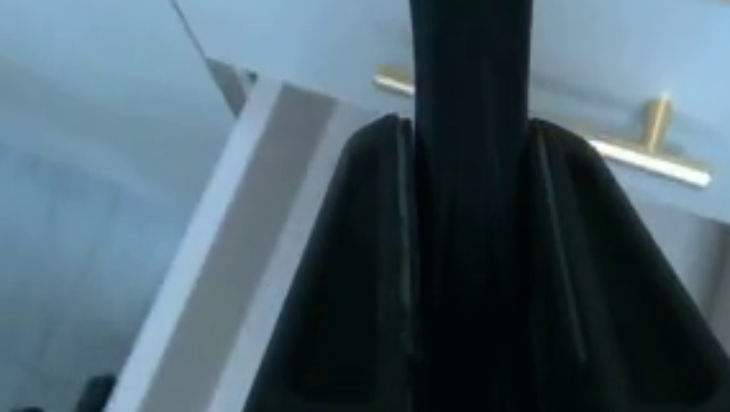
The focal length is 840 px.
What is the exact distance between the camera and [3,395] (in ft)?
3.52

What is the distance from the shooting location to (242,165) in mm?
538

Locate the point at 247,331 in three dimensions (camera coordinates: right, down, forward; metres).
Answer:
(-0.088, 0.094, 0.638)

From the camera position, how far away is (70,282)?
1.11m

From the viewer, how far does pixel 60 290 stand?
3.634 feet

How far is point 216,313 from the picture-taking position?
0.57m

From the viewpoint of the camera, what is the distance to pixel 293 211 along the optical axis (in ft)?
2.15

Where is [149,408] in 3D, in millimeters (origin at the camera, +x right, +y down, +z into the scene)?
(-128, 120, 508)

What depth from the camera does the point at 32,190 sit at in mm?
1144

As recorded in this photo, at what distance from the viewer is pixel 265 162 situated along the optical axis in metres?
0.57

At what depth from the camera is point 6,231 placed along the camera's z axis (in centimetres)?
113.2
